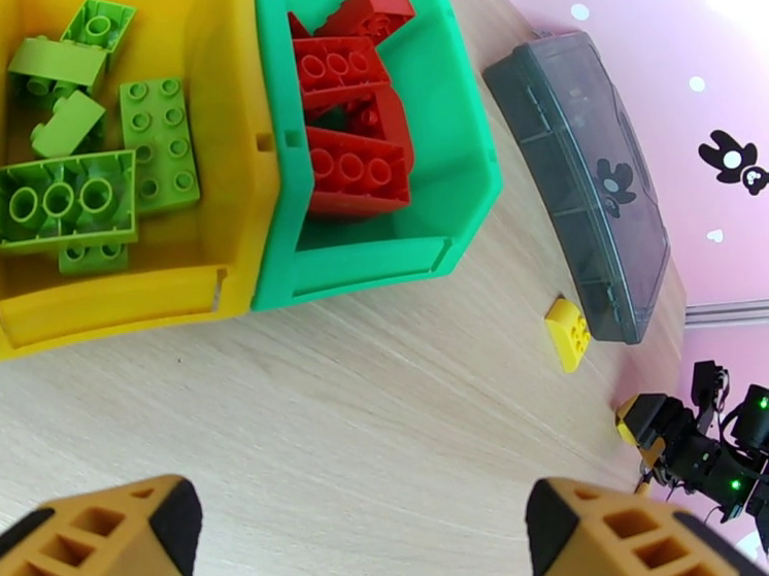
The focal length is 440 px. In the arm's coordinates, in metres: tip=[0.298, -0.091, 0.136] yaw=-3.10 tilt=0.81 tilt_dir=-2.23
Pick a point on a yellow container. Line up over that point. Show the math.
Yellow container: at (99, 301)
Going straight down, the gripper lands at: (214, 414)
Error right in the picture ≈ -0.057 m
Error up in the picture ≈ 0.048 m
Picture right, in the arm's axes = (cos(yaw), sin(yaw)) = (cos(-3.10), sin(-3.10)) = (-0.999, -0.042)
Picture up, in the arm's axes = (-sin(yaw), cos(yaw)) = (0.042, -0.999)
Move = error right × picture right + error up × picture up = -0.057 × (-0.999, -0.042) + 0.048 × (0.042, -0.999) = (0.059, -0.046) m
Goal = tip + move = (0.298, -0.091) + (0.059, -0.046) = (0.357, -0.137) m
Length of the move = √(0.059² + (-0.046)²) = 0.075 m
Already lined up (within 0.02 m)? 0.075 ≥ 0.02, so no
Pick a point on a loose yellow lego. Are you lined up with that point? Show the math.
Loose yellow lego: at (568, 332)
Going straight down, the gripper lands at: (214, 414)
Error right in the picture ≈ 0.287 m
Error up in the picture ≈ 0.040 m
Picture right, in the arm's axes = (cos(yaw), sin(yaw)) = (cos(-3.10), sin(-3.10)) = (-0.999, -0.042)
Picture up, in the arm's axes = (-sin(yaw), cos(yaw)) = (0.042, -0.999)
Move = error right × picture right + error up × picture up = 0.287 × (-0.999, -0.042) + 0.040 × (0.042, -0.999) = (-0.285, -0.052) m
Goal = tip + move = (0.298, -0.091) + (-0.285, -0.052) = (0.013, -0.143) m
Length of the move = √((-0.285)² + (-0.052)²) = 0.290 m
Lined up (within 0.02 m)? 0.290 ≥ 0.02, so no
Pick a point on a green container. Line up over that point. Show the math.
Green container: at (376, 265)
Going straight down, the gripper lands at: (214, 414)
Error right in the picture ≈ 0.067 m
Error up in the picture ≈ 0.072 m
Picture right, in the arm's axes = (cos(yaw), sin(yaw)) = (cos(-3.10), sin(-3.10)) = (-0.999, -0.042)
Picture up, in the arm's axes = (-sin(yaw), cos(yaw)) = (0.042, -0.999)
Move = error right × picture right + error up × picture up = 0.067 × (-0.999, -0.042) + 0.072 × (0.042, -0.999) = (-0.064, -0.075) m
Goal = tip + move = (0.298, -0.091) + (-0.064, -0.075) = (0.234, -0.166) m
Length of the move = √((-0.064)² + (-0.075)²) = 0.099 m
Already lined up (within 0.02 m)? 0.099 ≥ 0.02, so no
